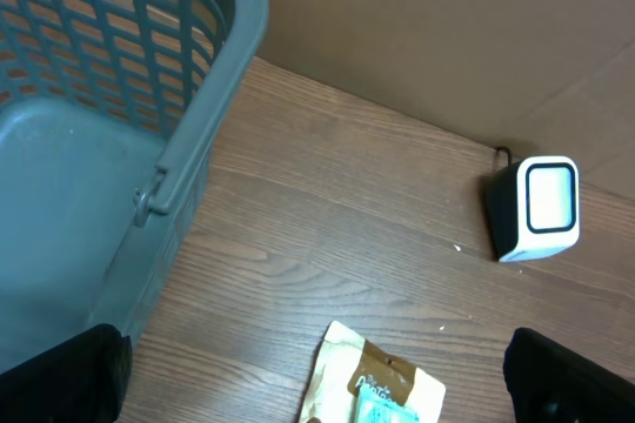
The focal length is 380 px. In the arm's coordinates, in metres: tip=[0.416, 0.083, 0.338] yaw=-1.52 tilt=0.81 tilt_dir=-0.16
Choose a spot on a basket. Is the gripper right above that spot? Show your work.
Basket: at (73, 176)
Going straight down, the gripper lands at: (238, 343)
Error right in the picture ≈ -0.192 m
Error up in the picture ≈ 0.170 m
Picture right, in the arm's axes = (cos(yaw), sin(yaw)) = (cos(-1.52), sin(-1.52)) = (0.051, -0.999)
Picture up, in the arm's axes = (-sin(yaw), cos(yaw)) = (0.999, 0.051)
Move = error right × picture right + error up × picture up = -0.192 × (0.051, -0.999) + 0.170 × (0.999, 0.051) = (0.160, 0.200) m
Target = tip + move = (0.416, 0.083) + (0.160, 0.200) = (0.576, 0.283) m
Distance to move = √(0.160² + 0.200²) = 0.256 m
Lined up (within 0.02 m)? 0.256 ≥ 0.02, so no
